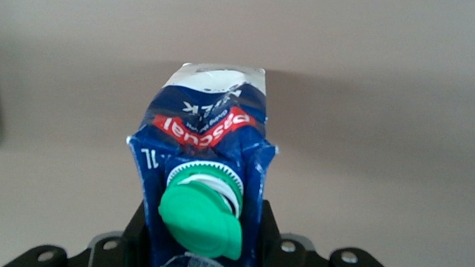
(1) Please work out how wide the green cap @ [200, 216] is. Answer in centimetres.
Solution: 3.5 centimetres
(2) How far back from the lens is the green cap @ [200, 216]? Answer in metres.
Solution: 0.119 metres
